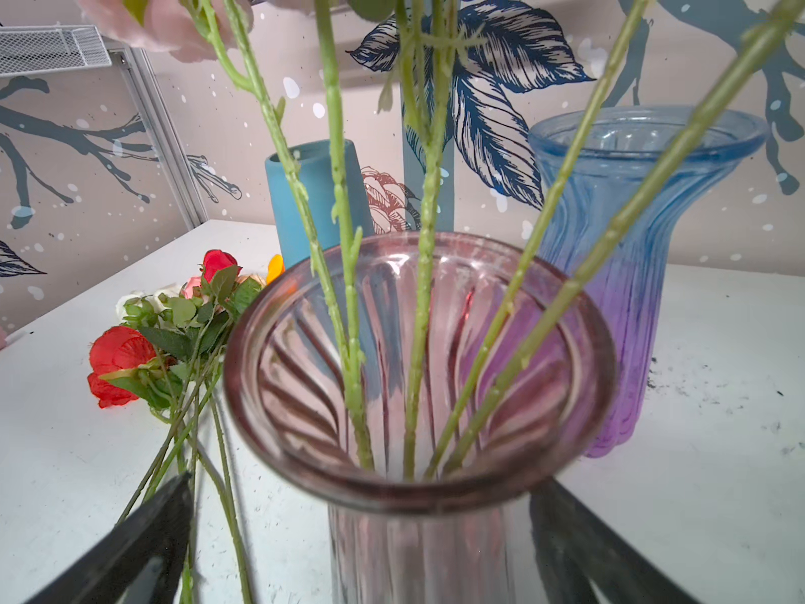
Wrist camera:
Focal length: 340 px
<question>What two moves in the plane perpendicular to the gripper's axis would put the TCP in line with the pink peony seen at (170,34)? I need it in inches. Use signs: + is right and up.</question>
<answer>(-3.1, 4.6)</answer>
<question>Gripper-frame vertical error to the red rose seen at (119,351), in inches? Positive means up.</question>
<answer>-5.2</answer>
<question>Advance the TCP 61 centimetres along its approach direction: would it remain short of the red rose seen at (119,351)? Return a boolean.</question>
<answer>False</answer>
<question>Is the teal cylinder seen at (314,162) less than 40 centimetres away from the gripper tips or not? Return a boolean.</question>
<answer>True</answer>
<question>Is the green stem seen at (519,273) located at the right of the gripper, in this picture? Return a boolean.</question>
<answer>True</answer>
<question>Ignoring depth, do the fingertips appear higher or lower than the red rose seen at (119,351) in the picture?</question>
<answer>Lower</answer>
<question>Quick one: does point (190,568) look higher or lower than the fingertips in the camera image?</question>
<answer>Lower</answer>
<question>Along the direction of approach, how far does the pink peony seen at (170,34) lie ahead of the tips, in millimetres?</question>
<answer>115</answer>
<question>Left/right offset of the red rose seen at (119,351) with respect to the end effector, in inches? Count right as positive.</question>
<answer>-10.4</answer>
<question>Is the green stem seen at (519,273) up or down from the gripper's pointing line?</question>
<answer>up</answer>
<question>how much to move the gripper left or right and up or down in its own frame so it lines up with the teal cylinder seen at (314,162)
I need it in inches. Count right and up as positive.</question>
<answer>(-1.2, 2.3)</answer>
